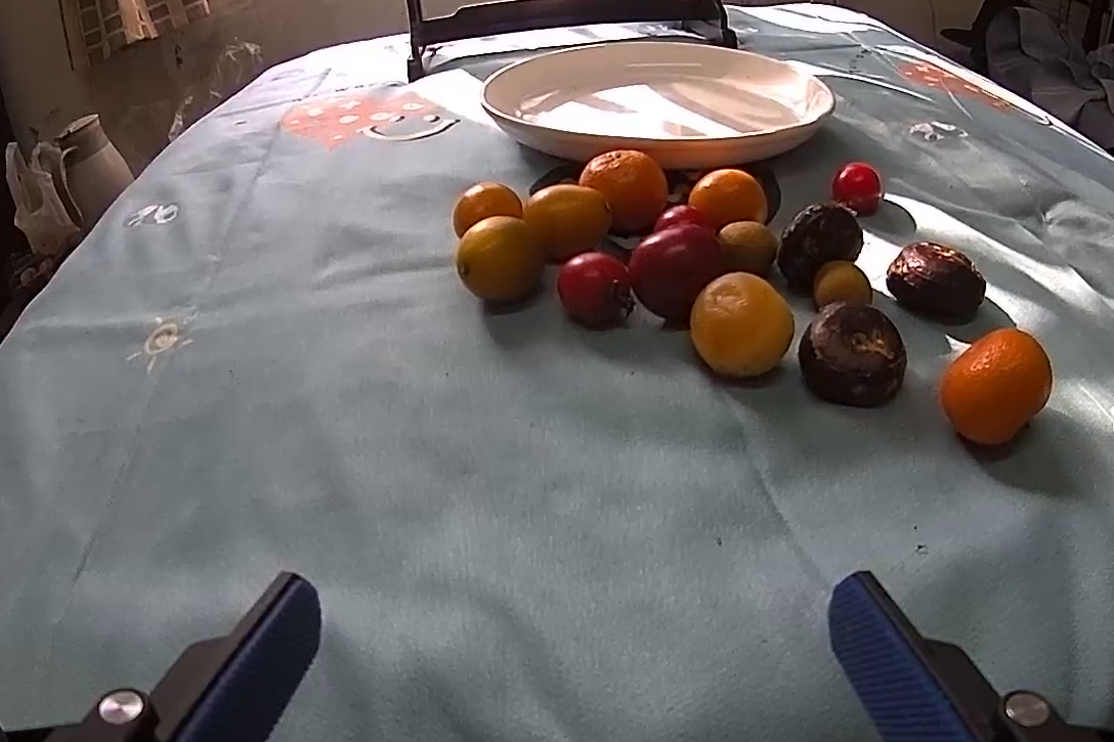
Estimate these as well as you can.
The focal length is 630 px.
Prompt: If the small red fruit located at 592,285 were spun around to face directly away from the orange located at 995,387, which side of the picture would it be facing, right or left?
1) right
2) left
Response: 2

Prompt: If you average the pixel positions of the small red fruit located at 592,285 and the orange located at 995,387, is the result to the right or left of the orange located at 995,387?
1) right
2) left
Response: 2

